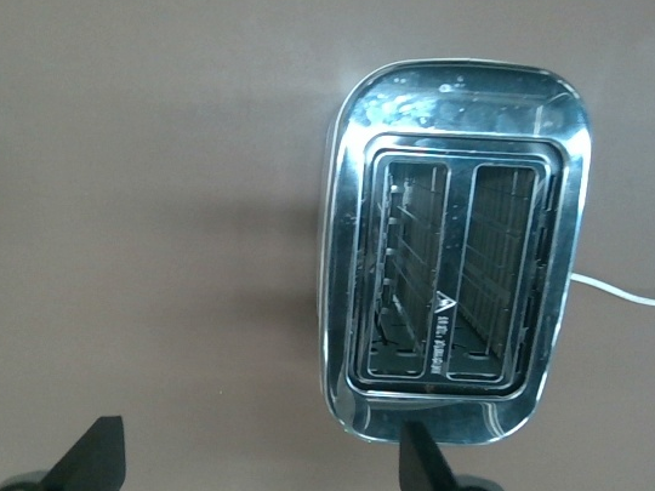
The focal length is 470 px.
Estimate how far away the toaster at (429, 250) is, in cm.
29.1
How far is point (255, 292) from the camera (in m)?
0.487
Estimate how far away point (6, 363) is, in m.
0.513
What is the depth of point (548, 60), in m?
0.426
